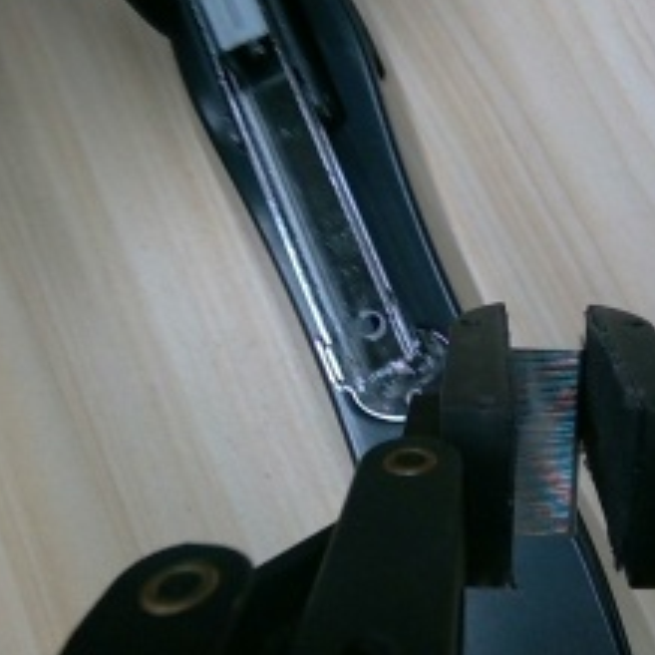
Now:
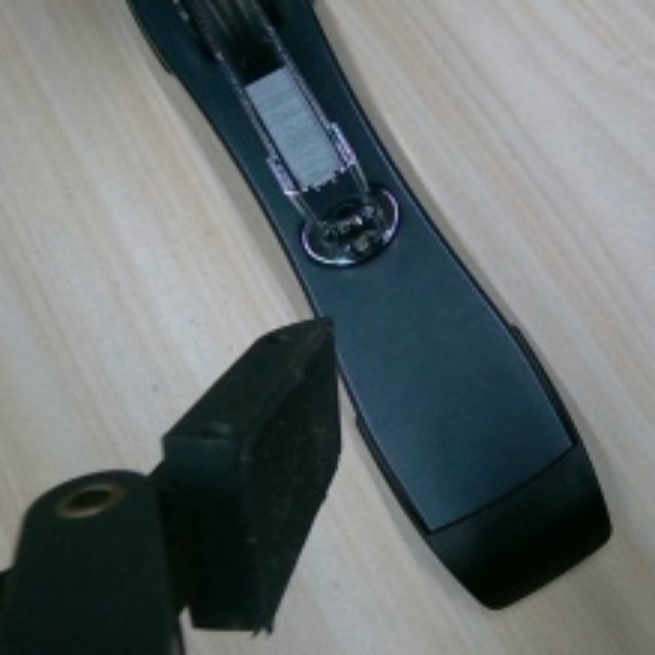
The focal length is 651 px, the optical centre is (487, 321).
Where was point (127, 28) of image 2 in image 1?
[177, 87]
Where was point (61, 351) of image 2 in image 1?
[94, 455]
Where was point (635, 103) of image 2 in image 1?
out of view
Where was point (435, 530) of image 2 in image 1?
out of view
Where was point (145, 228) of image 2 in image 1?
[185, 329]
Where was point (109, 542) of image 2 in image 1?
on the gripper
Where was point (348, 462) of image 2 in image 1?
hidden
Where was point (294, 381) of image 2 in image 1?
on the gripper
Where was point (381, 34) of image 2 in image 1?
[456, 125]
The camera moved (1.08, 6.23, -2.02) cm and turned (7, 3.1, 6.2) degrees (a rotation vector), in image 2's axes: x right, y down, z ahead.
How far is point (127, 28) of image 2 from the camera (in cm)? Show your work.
Same point in image 1: (177, 87)
Lens distortion: small
Without the rotation = (177, 87) rotated by (-7, -3.1, -6.2) degrees = (124, 204)
Disparity in y = 204 - 28 = 176 px
Pixels from centre = 204 - 321 = -117 px
Depth = (focal length * move down - pixels from centre * move ahead) / disparity = (651 * 6.23 - (-117) * (-2.02)) / 176 = (4055.73 - 236.34) / 176 = 3819.39 / 176 = 21.7 cm
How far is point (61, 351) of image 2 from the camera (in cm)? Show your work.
Same point in image 1: (94, 455)
Lens distortion: small
Without the rotation = (94, 455) rotated by (-7, -3.1, -6.2) degrees = (51, 594)
Disparity in y = 594 - 351 = 243 px
Pixels from centre = 594 - 321 = 273 px
Depth = (focal length * move down - pixels from centre * move ahead) / disparity = (651 * 6.23 - 273 * (-2.02)) / 243 = (4055.73 - (-551.46)) / 243 = 4607.19 / 243 = 19.0 cm
